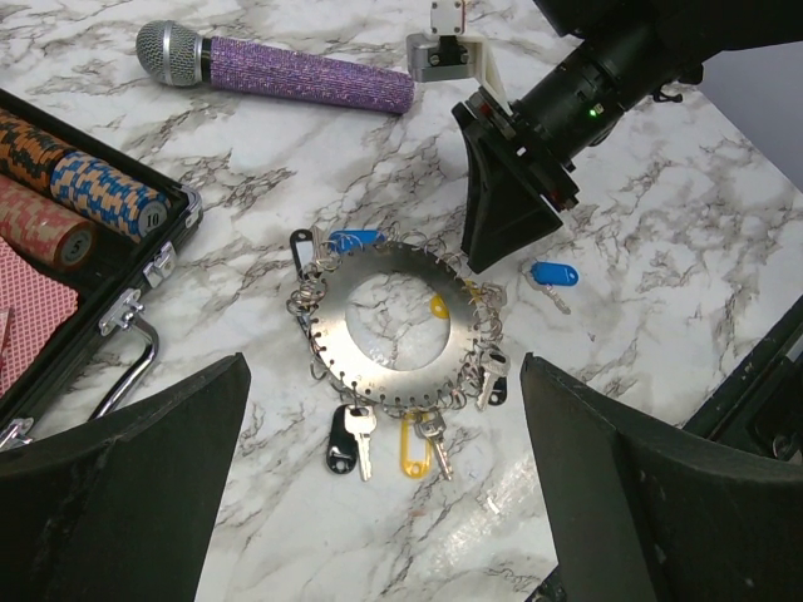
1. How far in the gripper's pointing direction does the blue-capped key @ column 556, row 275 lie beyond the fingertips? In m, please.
About 0.23 meters.
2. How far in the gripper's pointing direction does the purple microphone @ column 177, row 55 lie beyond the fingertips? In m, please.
About 0.33 meters.
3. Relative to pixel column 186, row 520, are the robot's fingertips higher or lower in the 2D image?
In the 2D image, the robot's fingertips appear higher than pixel column 186, row 520.
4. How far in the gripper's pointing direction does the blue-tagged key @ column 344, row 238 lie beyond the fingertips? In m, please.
About 0.22 meters.
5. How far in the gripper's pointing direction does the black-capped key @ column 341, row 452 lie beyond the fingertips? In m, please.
About 0.06 meters.
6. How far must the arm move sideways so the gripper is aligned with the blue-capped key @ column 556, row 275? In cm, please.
My estimate is 15 centimeters right.
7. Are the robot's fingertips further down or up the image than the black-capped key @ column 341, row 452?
In the image, the robot's fingertips appear further up.
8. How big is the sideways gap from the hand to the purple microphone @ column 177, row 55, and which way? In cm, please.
Probably 18 centimeters left.
